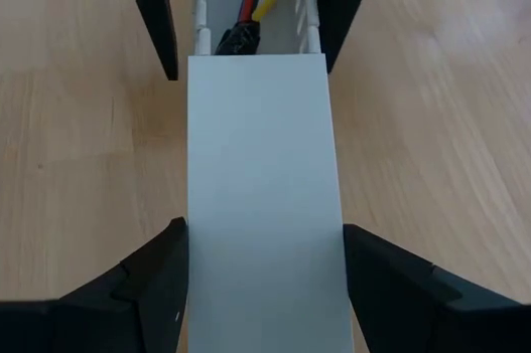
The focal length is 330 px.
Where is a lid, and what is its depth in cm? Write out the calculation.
Pixel: (258, 181)
Edge pixels: (187, 210), (340, 207)
Span in the image = √((340 − 187)² + (210 − 207)²) = 153 px
Real span ≈ 5.1 cm
Distance = focal length × real span ÷ span in the image = 330 × 5.1 ÷ 153 = 11.0 cm
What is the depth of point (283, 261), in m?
0.10
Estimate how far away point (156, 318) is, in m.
0.07
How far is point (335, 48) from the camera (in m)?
0.14
